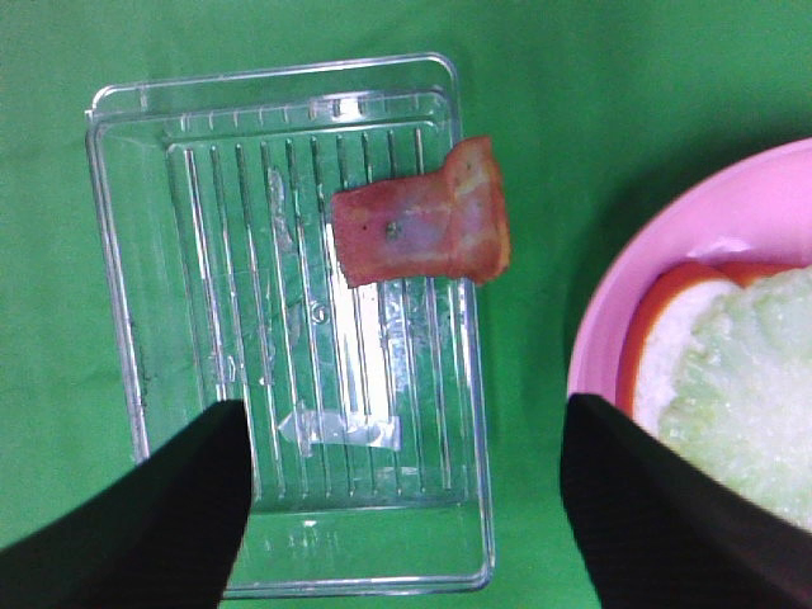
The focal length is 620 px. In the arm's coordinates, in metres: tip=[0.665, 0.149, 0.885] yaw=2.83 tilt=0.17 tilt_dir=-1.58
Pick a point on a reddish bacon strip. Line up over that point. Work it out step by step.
Reddish bacon strip: pixel (438, 222)
Going straight down, the gripper lands at: (414, 280)
Offset right in the picture ≈ 0.008 m
Offset up in the picture ≈ 0.026 m
Picture right, in the arm's axes = (cos(yaw), sin(yaw)) = (cos(2.83), sin(2.83)) = (-0.952, 0.307)
Picture up, in the arm's axes = (-sin(yaw), cos(yaw)) = (-0.307, -0.952)
Move = offset right · picture right + offset up · picture up = 0.008 · (-0.952, 0.307) + 0.026 · (-0.307, -0.952) = (-0.016, -0.022) m
New position = tip + move = (0.665, 0.149) + (-0.016, -0.022) = (0.649, 0.127) m
Length of the move = √((-0.016)² + (-0.022)²) = 0.027 m
Lined up already (within 0.02 m)? 0.027 ≥ 0.02, so no
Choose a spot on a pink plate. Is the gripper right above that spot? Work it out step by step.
Pink plate: pixel (749, 212)
Going straight down, the gripper lands at: (414, 280)
Offset right in the picture ≈ 0.130 m
Offset up in the picture ≈ 0.033 m
Picture right, in the arm's axes = (cos(yaw), sin(yaw)) = (cos(2.83), sin(2.83)) = (-0.952, 0.307)
Picture up, in the arm's axes = (-sin(yaw), cos(yaw)) = (-0.307, -0.952)
Move = offset right · picture right + offset up · picture up = 0.130 · (-0.952, 0.307) + 0.033 · (-0.307, -0.952) = (-0.134, 0.008) m
New position = tip + move = (0.665, 0.149) + (-0.134, 0.008) = (0.531, 0.157) m
Length of the move = √((-0.134)² + 0.008²) = 0.134 m
Lined up (within 0.02 m)? 0.134 ≥ 0.02, so no
